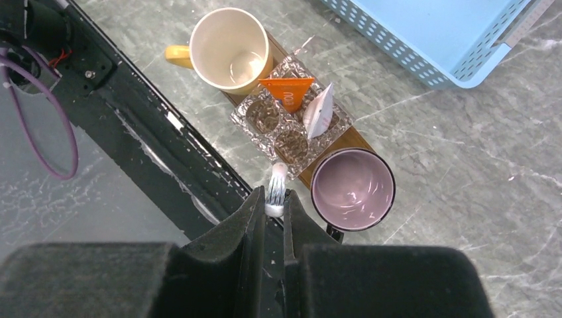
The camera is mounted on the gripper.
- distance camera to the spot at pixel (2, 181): 0.45 m
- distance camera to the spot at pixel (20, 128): 0.45 m
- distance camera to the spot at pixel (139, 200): 0.44 m
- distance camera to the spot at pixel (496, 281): 0.41 m
